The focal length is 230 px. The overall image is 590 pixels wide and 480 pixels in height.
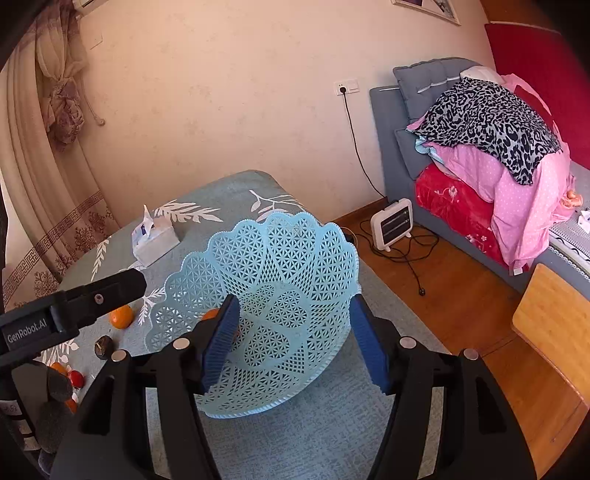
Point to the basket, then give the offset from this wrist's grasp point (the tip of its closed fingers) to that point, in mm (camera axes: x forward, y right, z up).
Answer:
(280, 244), offset (129, -15, 34)

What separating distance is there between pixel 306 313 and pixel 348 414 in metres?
0.104

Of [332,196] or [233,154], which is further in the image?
[332,196]

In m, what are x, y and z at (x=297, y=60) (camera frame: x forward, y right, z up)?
(0.953, 0.026, 0.995)

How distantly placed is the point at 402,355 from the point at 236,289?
221 millimetres

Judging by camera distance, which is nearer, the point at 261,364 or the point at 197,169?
the point at 261,364

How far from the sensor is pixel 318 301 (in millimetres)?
207

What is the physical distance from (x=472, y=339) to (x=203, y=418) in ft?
3.354

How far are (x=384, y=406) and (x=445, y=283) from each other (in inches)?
42.53

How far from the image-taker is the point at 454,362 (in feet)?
0.205

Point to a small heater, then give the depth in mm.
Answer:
(393, 223), 1201 mm

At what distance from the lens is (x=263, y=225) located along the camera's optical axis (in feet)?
0.864

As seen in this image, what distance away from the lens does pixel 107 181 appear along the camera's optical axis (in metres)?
0.898

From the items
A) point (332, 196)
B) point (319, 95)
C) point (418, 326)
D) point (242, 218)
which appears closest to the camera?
point (418, 326)

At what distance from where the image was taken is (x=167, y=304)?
0.218m

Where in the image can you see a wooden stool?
(553, 321)

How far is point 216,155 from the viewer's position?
1.079 m

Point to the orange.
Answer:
[210, 314]

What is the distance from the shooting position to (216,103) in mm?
950

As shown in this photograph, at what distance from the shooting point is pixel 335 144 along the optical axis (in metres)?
1.269

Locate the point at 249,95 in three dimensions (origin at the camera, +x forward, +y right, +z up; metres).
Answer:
(0.986, -0.222, 0.758)
